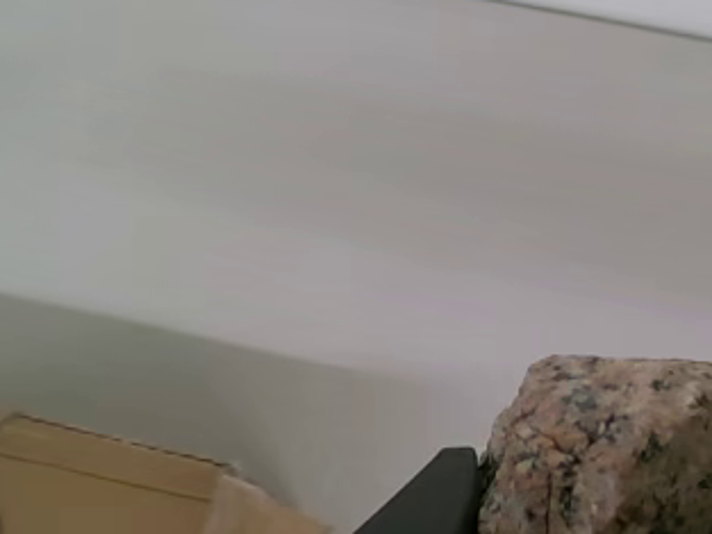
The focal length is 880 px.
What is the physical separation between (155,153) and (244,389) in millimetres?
143

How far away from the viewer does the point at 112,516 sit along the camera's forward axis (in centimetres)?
42.0

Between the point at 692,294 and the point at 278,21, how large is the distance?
27.8 cm

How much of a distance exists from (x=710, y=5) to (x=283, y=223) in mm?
262

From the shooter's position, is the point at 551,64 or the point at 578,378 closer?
the point at 578,378

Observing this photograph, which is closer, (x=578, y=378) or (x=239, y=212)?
(x=578, y=378)

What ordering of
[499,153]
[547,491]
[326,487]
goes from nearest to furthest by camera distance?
[547,491], [326,487], [499,153]

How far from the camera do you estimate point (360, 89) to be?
50.3 centimetres

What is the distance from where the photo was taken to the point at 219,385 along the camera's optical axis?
0.448 metres

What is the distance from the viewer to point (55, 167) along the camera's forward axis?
1.668 ft

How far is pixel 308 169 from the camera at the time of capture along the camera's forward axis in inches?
19.21

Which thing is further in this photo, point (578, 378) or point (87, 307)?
point (87, 307)

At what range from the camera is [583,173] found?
0.465m

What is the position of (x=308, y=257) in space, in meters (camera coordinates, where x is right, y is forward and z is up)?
(-0.023, 0.468, 0.004)

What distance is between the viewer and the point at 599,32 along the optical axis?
0.497 meters

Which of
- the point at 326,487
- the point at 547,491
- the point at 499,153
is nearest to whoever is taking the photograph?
the point at 547,491

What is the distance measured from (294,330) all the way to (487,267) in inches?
4.03

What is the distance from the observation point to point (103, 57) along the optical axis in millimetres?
532

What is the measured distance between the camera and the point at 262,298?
0.462m

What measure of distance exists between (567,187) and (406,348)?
12.2 centimetres

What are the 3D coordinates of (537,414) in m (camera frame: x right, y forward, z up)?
(0.018, 0.086, -0.015)

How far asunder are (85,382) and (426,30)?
26.2cm

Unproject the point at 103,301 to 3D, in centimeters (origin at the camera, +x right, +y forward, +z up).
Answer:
(-12.5, 47.4, -1.8)
